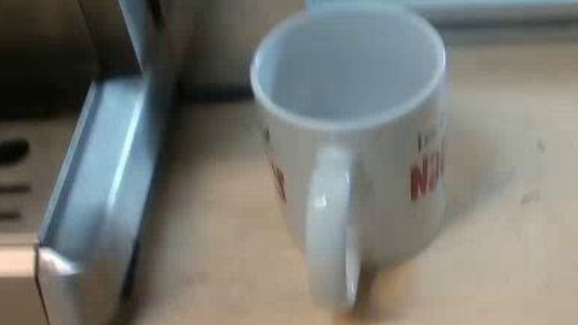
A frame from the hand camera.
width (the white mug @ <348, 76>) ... 3.0 in
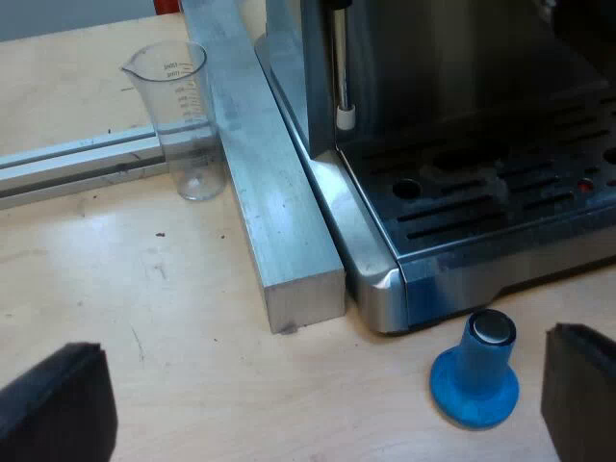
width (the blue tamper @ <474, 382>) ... 1.9 in
